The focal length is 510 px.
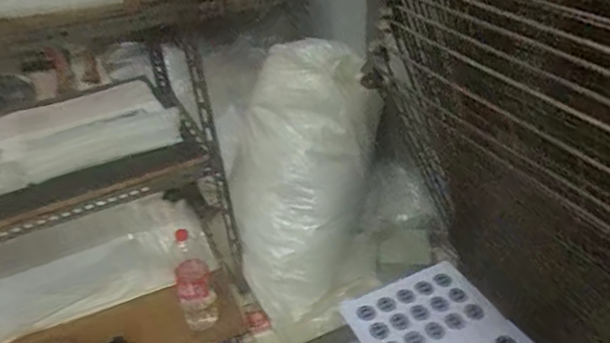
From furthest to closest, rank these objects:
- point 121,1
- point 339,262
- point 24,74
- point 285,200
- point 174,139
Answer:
point 24,74 > point 339,262 > point 285,200 > point 174,139 > point 121,1

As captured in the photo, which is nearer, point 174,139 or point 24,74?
point 174,139

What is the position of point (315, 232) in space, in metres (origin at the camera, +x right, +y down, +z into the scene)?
(0.029, 0.166, 1.373)

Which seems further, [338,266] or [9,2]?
[338,266]

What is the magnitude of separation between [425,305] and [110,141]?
836 millimetres

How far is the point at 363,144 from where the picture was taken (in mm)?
1392

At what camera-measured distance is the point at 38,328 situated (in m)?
1.311

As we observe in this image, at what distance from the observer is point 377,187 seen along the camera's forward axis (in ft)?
4.933

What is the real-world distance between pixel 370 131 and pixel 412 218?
1.000 ft

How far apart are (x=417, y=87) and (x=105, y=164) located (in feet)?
2.396

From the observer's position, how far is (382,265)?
1511 mm

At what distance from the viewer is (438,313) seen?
3.896 feet

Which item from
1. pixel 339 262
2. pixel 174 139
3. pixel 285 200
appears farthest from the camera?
pixel 339 262

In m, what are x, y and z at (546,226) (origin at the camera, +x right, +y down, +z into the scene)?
(0.526, 0.120, 1.104)

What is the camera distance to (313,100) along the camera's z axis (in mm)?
1353

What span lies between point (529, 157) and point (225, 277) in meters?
0.906

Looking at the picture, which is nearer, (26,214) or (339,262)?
(26,214)

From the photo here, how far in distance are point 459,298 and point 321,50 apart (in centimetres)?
70.9

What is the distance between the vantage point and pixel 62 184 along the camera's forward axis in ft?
3.516

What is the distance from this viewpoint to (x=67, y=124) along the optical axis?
50.67 inches

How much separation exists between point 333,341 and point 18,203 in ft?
2.430

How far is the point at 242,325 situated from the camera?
1.380m

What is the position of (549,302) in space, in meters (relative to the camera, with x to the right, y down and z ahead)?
(0.545, 0.292, 1.128)
